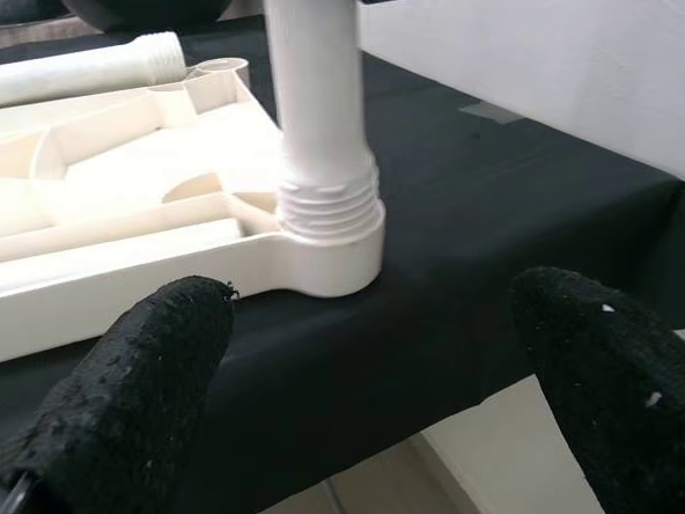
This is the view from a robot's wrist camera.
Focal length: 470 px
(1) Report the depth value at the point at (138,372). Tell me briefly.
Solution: Looking through the camera, the point at (138,372) is about 63 millimeters away.
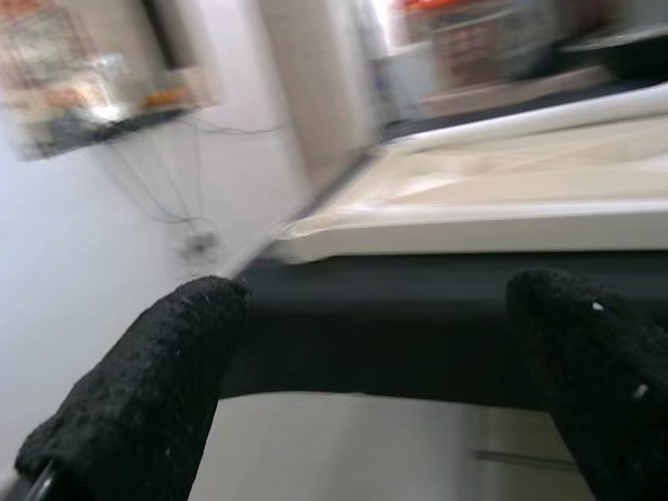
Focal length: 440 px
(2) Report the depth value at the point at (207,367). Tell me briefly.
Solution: Looking through the camera, the point at (207,367) is about 79 millimeters away.
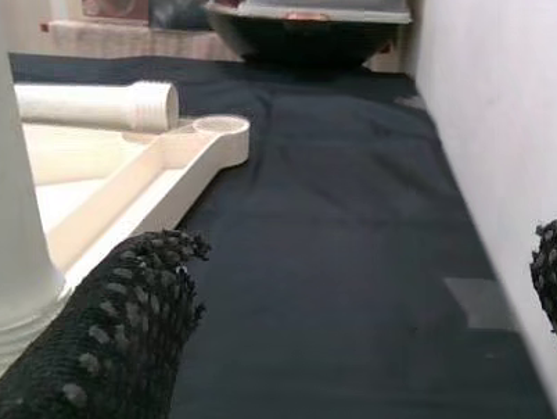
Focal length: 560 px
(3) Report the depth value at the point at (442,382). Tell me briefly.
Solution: Looking through the camera, the point at (442,382) is about 299 millimeters away.
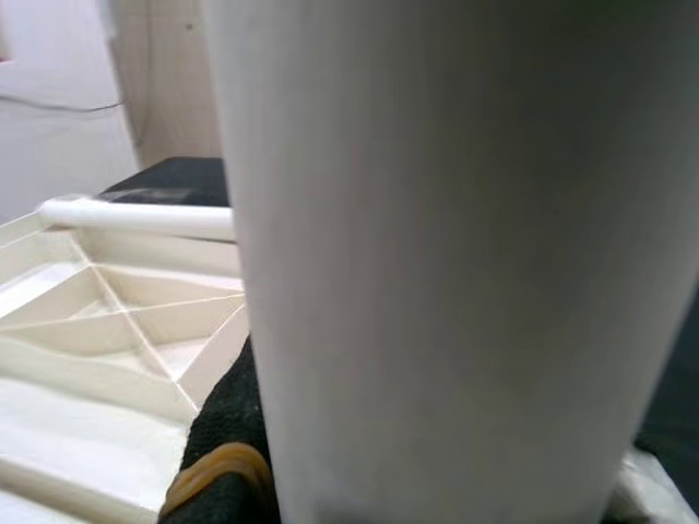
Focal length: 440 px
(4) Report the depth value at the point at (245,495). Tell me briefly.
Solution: Looking through the camera, the point at (245,495) is about 65 millimeters away.
